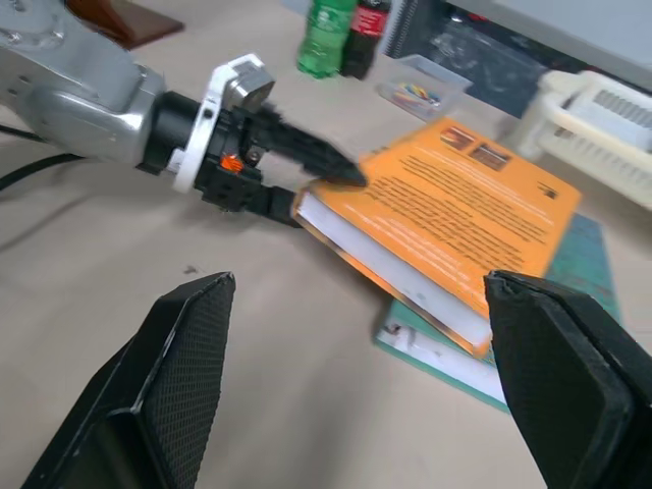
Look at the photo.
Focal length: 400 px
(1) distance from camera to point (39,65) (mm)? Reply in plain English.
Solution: The camera is 187 millimetres from point (39,65).
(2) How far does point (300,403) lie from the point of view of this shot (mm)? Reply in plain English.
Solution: That's 228 millimetres.
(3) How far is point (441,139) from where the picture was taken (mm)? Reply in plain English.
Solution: Looks like 370 millimetres.
